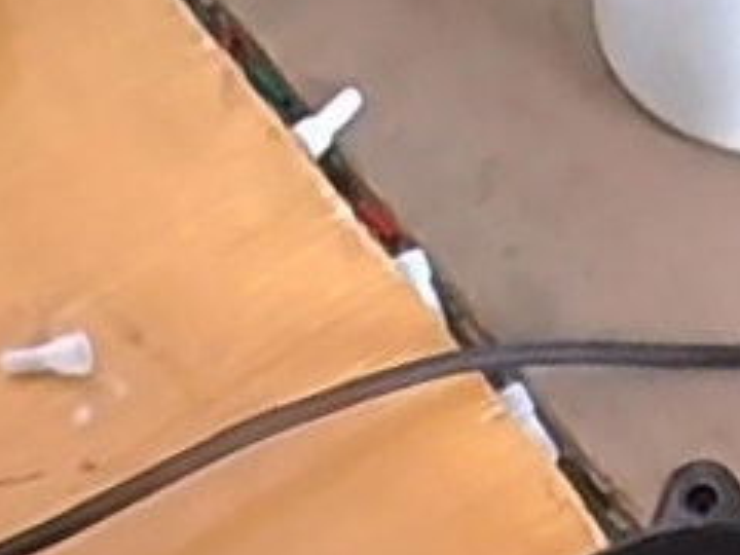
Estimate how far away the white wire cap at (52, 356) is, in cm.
40.4
